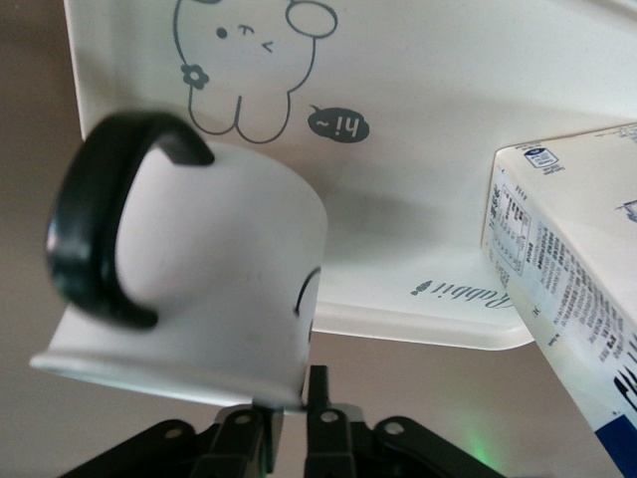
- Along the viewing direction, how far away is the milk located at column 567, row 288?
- roughly 15.1 cm
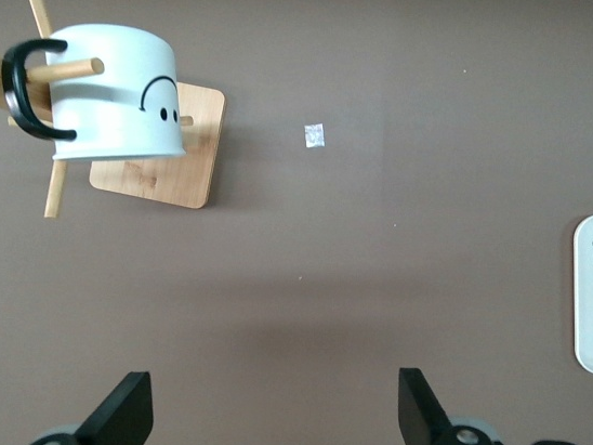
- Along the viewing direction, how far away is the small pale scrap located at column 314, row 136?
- roughly 56.1 cm
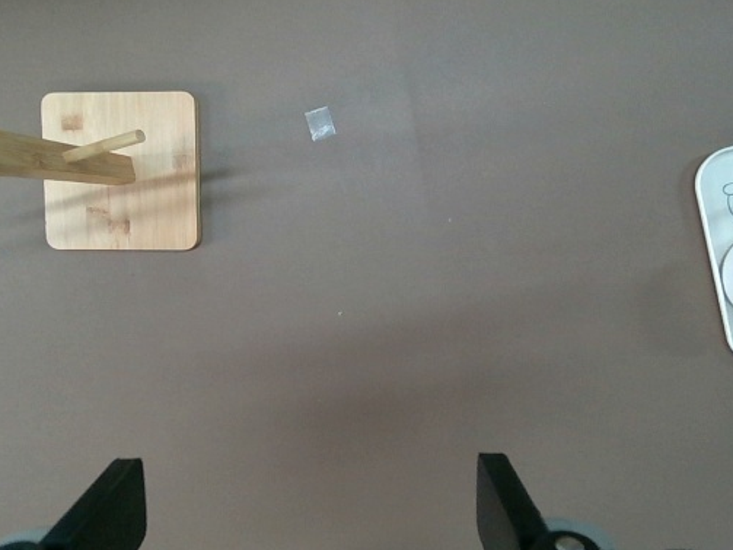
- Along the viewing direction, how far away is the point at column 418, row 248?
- roughly 57.4 cm
